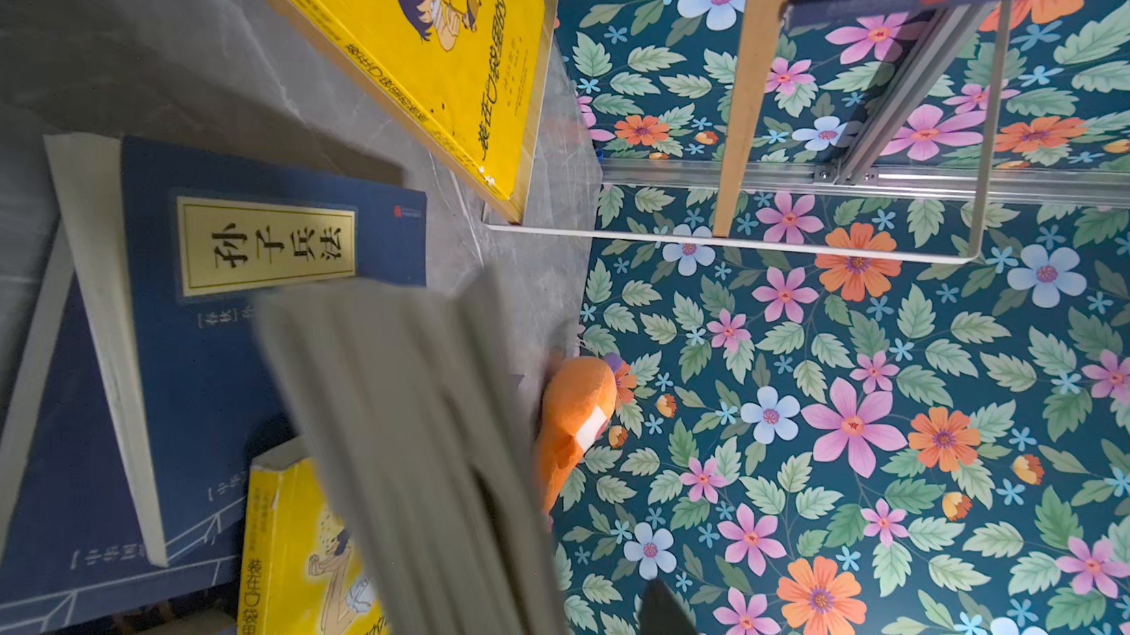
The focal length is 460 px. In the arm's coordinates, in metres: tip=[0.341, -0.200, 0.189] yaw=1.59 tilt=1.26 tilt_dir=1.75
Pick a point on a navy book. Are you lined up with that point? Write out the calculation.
Navy book: pixel (59, 561)
Going straight down, the gripper lands at: (72, 482)
Error right in the image ~ -0.008 m
Error up in the image ~ -0.020 m
Image right, in the arm's axes = (cos(yaw), sin(yaw)) = (cos(1.59), sin(1.59)) = (-0.019, 1.000)
Image up, in the arm's axes = (-sin(yaw), cos(yaw)) = (-1.000, -0.019)
Move = error right * image right + error up * image up = -0.008 * (-0.019, 1.000) + (-0.020) * (-1.000, -0.019) = (0.020, -0.008) m
New position = tip + move = (0.341, -0.200) + (0.020, -0.008) = (0.361, -0.208) m
Distance to move = sqrt(0.020**2 + (-0.008)**2) = 0.022 m
Lined up (within 0.02 m)? 0.022 >= 0.02, so no
